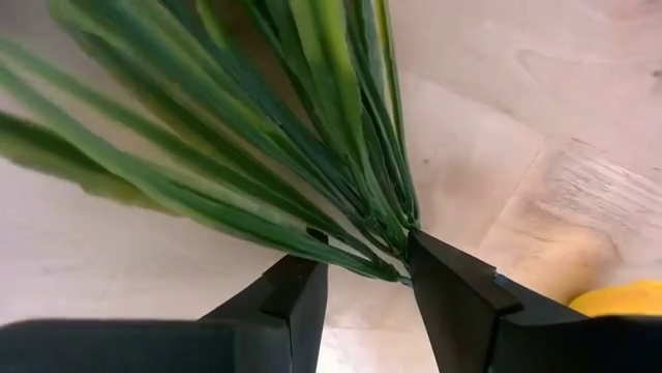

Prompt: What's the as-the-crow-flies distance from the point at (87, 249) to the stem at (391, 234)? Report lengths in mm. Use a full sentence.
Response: The vector from the point at (87, 249) to the stem at (391, 234) has a length of 79mm.

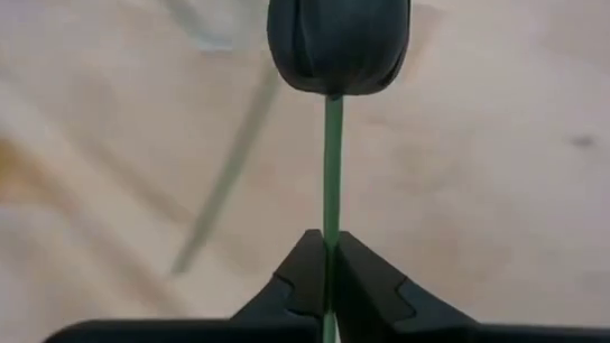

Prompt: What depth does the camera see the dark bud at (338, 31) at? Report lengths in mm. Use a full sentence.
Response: From the look of it, the dark bud at (338, 31) is 80mm from the camera.

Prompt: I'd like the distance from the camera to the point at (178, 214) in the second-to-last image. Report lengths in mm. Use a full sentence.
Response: The point at (178, 214) in the second-to-last image sits 82mm from the camera.

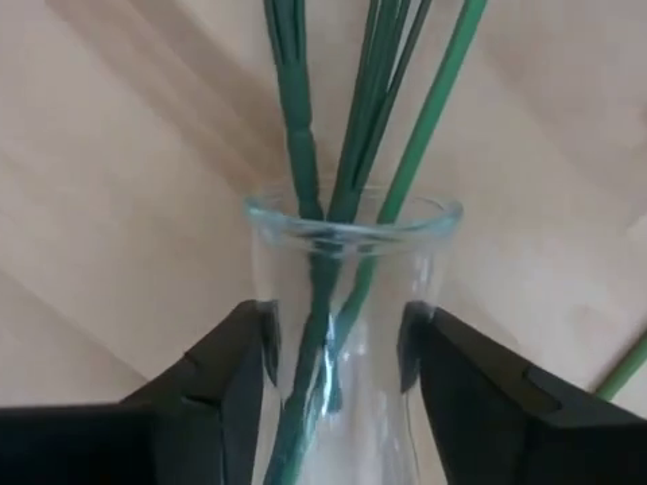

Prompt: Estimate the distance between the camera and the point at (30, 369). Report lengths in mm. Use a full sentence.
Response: The point at (30, 369) has a depth from the camera of 141mm.

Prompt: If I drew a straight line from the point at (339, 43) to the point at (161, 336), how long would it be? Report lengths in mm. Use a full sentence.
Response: From the point at (339, 43) to the point at (161, 336) it is 104mm.

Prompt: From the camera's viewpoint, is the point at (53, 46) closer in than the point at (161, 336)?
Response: yes

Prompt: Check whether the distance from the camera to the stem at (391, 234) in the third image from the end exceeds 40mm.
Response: yes

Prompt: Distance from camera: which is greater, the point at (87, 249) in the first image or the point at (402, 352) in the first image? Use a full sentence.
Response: Of the point at (87, 249) in the first image and the point at (402, 352) in the first image, the one farther from the camera is the point at (402, 352) in the first image.

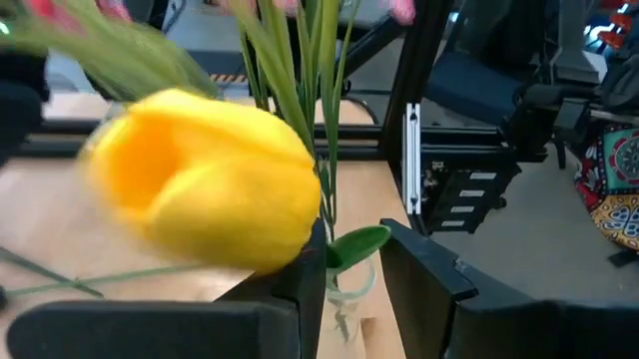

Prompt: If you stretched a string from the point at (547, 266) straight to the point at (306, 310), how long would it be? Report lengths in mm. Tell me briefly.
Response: Straight-line distance, the point at (547, 266) to the point at (306, 310): 1667mm.

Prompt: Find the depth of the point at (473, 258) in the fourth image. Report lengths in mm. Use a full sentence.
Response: Along the camera's viewing axis, the point at (473, 258) in the fourth image is 1379mm out.

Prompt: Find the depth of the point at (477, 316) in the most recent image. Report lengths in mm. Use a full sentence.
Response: The estimated depth of the point at (477, 316) in the most recent image from the camera is 51mm.

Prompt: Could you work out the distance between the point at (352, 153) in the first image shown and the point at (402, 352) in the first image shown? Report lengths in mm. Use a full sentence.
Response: The 3D distance between the point at (352, 153) in the first image shown and the point at (402, 352) in the first image shown comes to 100mm.

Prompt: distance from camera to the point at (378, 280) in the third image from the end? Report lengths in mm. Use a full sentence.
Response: Along the camera's viewing axis, the point at (378, 280) in the third image from the end is 73mm out.

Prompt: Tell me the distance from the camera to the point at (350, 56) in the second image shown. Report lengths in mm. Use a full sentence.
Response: From the lens, the point at (350, 56) in the second image shown is about 82mm away.

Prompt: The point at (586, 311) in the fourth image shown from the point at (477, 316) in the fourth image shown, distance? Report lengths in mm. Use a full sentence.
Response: The direct distance between the point at (586, 311) in the fourth image shown and the point at (477, 316) in the fourth image shown works out to 19mm.

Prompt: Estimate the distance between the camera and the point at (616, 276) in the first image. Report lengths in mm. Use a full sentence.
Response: The camera sees the point at (616, 276) in the first image at a depth of 143mm.

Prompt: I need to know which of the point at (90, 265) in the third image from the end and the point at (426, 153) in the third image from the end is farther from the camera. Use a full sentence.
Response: Ranking the point at (90, 265) in the third image from the end and the point at (426, 153) in the third image from the end by depth, the farther comes out as the point at (90, 265) in the third image from the end.

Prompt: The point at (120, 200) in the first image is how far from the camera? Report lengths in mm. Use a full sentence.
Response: The distance between the lens and the point at (120, 200) in the first image is 78mm.

